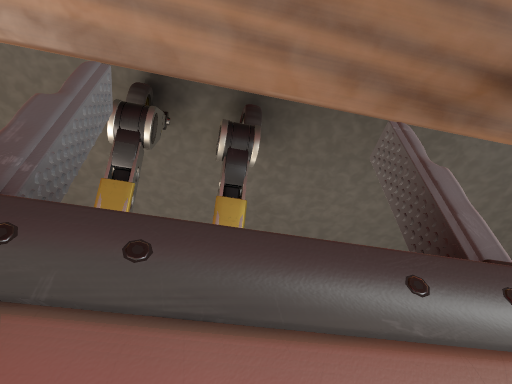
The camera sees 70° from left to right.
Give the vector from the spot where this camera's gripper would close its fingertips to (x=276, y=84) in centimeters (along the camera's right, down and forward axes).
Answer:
(2.4, -8.9, 25.9)

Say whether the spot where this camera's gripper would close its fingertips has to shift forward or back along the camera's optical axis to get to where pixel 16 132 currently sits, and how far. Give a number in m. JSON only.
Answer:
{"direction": "back", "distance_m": 0.056}

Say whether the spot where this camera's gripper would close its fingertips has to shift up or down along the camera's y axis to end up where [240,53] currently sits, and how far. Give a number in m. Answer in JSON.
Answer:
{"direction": "up", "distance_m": 0.115}

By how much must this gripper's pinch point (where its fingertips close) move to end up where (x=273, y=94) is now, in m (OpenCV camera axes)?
(0.021, -0.081, 0.268)

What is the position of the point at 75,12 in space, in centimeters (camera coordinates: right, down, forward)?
(-17.7, -17.6, 35.6)

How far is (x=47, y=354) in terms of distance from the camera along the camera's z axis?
44 mm

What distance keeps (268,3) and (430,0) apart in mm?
158

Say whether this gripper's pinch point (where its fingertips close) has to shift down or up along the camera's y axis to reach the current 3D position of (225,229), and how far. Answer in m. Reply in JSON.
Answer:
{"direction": "down", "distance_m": 0.038}

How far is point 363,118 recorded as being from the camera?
1.322 meters

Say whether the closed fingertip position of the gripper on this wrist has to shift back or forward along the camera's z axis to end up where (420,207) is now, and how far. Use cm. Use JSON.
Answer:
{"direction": "back", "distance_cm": 2.9}

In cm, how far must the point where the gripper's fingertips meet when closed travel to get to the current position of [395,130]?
5.8

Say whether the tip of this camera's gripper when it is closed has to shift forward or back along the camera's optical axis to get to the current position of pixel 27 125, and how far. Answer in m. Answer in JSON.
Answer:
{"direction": "back", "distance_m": 0.052}

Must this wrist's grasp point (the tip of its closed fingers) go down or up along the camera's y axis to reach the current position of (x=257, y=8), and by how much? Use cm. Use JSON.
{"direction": "up", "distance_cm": 14.8}

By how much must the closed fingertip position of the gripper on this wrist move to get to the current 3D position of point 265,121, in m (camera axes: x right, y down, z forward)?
(0.036, -0.225, 1.173)

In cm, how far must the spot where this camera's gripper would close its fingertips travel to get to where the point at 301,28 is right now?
26.2

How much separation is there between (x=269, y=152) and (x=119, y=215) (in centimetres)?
136.0

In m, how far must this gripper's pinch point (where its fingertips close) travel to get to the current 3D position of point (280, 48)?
0.263

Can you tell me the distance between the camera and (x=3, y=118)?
129.7cm

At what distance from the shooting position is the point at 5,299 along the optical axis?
50mm
